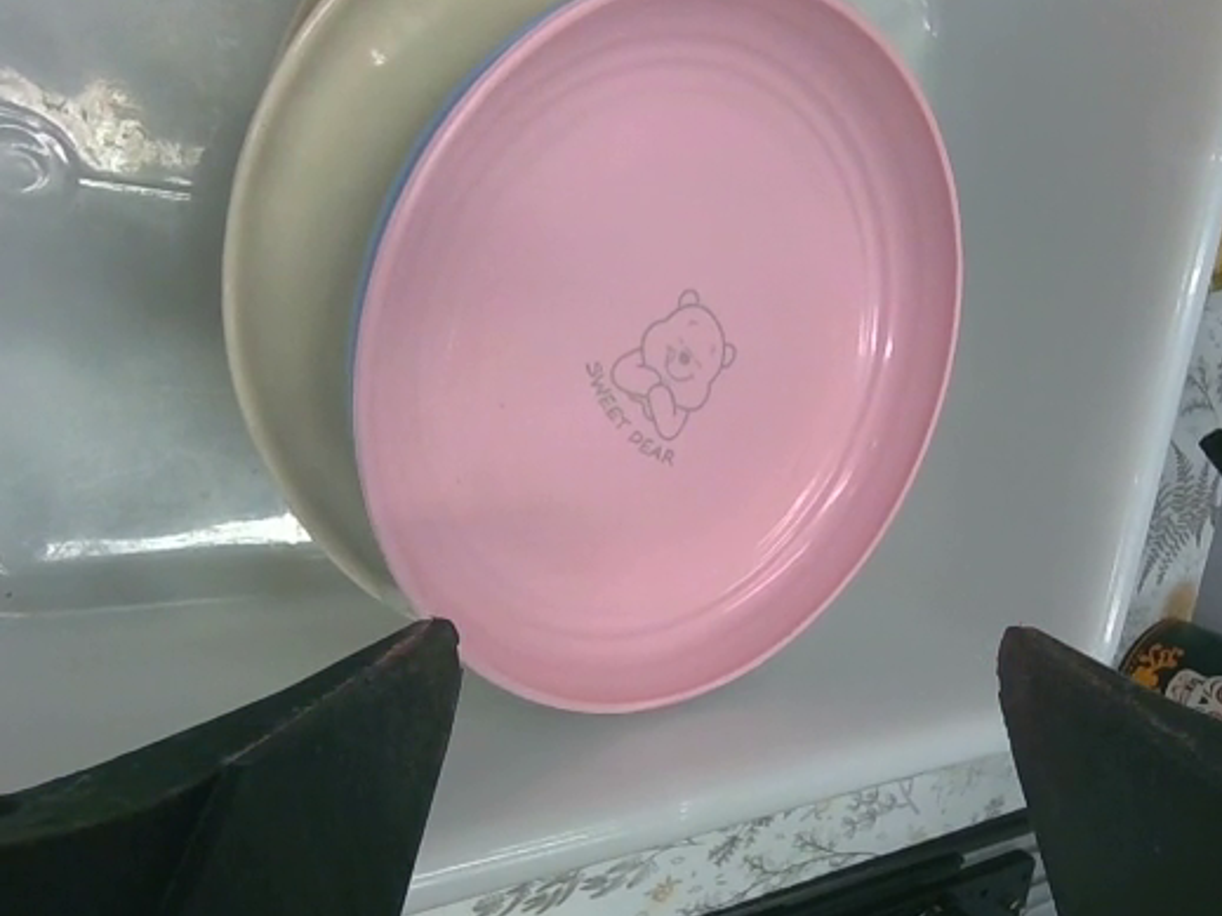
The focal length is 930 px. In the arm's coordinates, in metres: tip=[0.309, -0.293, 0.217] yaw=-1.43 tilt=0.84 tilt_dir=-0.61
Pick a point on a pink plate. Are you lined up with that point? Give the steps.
Pink plate: at (655, 337)
Going straight down, the gripper lands at: (477, 505)
Gap right in the picture: about 0.057 m
Gap up in the picture: about 0.037 m
Picture right, in the arm's axes = (cos(yaw), sin(yaw)) = (cos(-1.43), sin(-1.43)) = (0.140, -0.990)
Picture up, in the arm's axes = (-sin(yaw), cos(yaw)) = (0.990, 0.140)
Move = gap right * picture right + gap up * picture up = 0.057 * (0.140, -0.990) + 0.037 * (0.990, 0.140) = (0.045, -0.051) m
Goal = tip + move = (0.309, -0.293) + (0.045, -0.051) = (0.354, -0.344) m
Length of the move = sqrt(0.045^2 + (-0.051)^2) = 0.068 m
Lined up (within 0.02 m)? 0.068 >= 0.02, so no
